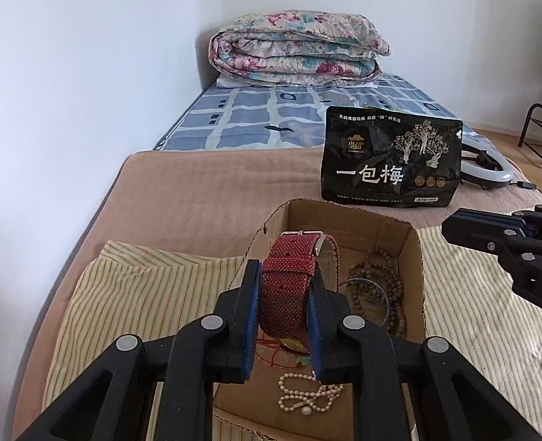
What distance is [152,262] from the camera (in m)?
0.34

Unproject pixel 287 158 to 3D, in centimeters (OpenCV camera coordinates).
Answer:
(3.3, -12.1, 53.6)

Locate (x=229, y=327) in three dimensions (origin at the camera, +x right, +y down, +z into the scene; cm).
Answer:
(-1.3, 3.4, 8.2)

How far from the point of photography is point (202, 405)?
0.05 metres

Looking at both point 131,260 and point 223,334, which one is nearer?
point 223,334

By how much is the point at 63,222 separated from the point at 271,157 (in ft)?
1.31

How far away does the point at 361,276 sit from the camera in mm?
304

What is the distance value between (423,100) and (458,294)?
1.02 metres

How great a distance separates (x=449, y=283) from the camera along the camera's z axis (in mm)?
303

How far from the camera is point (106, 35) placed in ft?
1.22

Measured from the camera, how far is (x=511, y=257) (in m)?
0.10

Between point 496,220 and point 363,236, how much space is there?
0.708 feet

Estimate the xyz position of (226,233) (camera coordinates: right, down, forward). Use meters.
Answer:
(-0.063, 0.018, 0.391)

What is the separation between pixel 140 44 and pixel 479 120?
213.0 cm

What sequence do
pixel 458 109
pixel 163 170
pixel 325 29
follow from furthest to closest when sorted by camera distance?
pixel 458 109, pixel 325 29, pixel 163 170

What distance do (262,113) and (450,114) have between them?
72.9 centimetres

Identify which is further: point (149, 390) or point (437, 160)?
point (437, 160)

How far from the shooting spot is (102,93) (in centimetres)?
40.9

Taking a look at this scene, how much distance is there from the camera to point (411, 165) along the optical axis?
0.40 metres

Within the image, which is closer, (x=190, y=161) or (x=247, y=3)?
(x=190, y=161)

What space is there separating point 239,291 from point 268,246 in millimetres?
221

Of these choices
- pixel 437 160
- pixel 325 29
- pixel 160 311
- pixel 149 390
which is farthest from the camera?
pixel 325 29

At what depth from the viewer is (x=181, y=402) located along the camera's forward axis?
0.05m
